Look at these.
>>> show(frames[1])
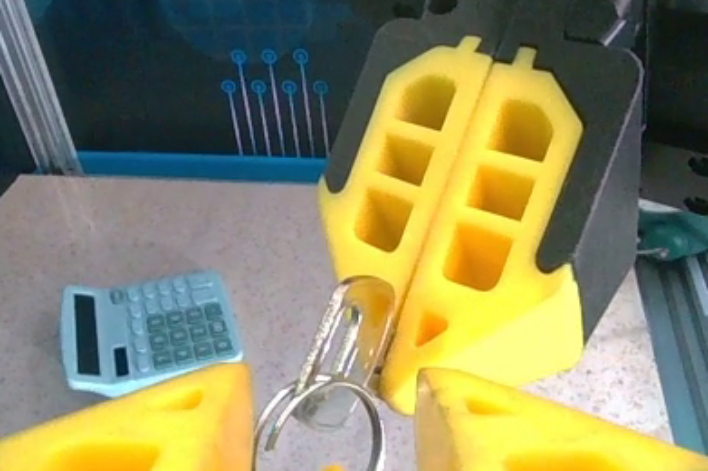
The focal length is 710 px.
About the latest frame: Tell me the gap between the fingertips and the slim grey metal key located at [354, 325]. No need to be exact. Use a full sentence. The straight-line distance between the gripper tips and the slim grey metal key located at [354, 325] is 2 centimeters.
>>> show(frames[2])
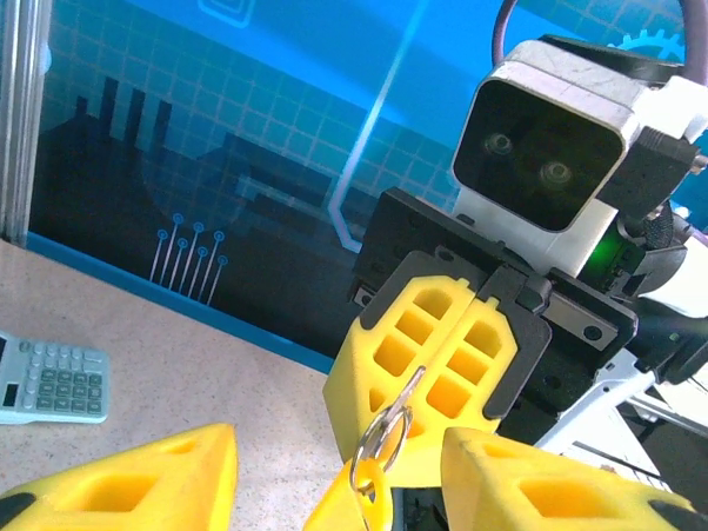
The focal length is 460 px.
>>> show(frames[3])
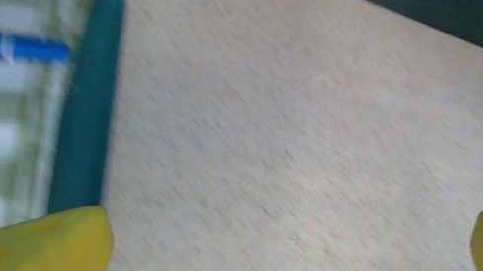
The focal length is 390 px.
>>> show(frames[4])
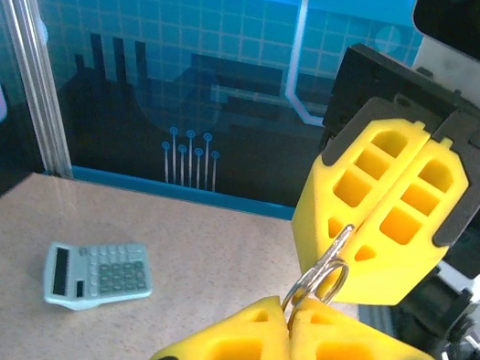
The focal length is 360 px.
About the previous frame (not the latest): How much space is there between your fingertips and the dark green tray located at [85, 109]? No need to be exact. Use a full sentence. Measured at the fingertips, my distance to the dark green tray located at [85, 109] is 22 centimeters.
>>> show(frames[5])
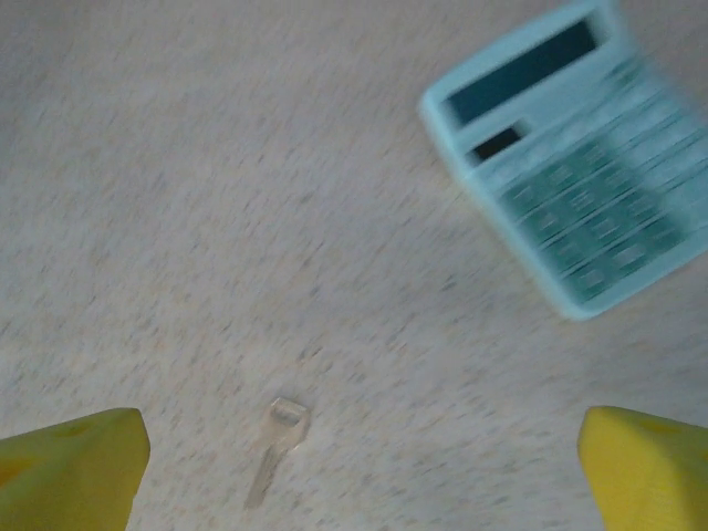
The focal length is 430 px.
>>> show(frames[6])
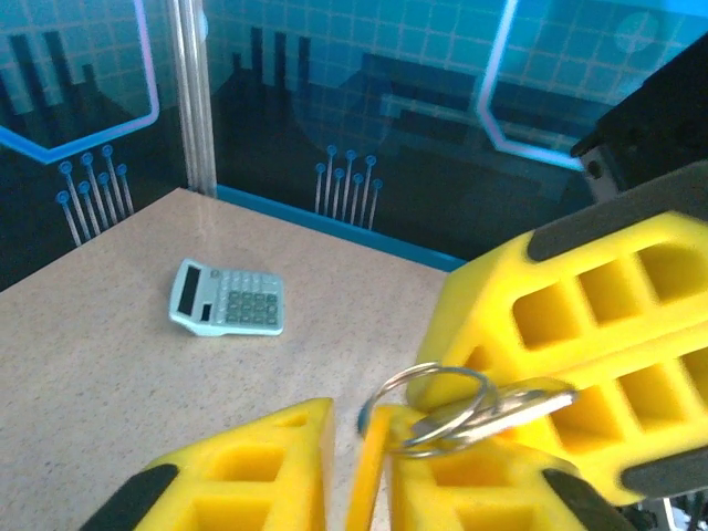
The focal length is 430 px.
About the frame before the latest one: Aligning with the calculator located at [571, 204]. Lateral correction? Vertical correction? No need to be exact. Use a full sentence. For the TCP to aim directly at the calculator located at [571, 204], the required in-plane correction is 11 centimeters right and 1 centimeter up.
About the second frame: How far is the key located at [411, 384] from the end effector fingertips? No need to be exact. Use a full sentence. From the fingertips, the distance to the key located at [411, 384] comes to 4 centimeters.
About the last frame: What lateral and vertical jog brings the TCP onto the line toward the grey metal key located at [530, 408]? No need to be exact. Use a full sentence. Aligning the claw with the grey metal key located at [530, 408] in the tool frame takes 3 centimeters right and 2 centimeters up.
